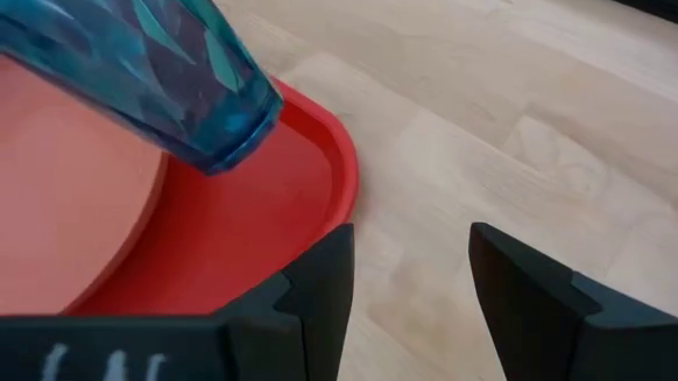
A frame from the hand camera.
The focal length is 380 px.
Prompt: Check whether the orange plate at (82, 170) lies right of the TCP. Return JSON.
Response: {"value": false}

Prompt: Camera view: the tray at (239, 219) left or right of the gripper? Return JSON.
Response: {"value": "left"}

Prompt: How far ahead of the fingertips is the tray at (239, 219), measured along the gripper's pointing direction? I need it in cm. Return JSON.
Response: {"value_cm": 13.4}

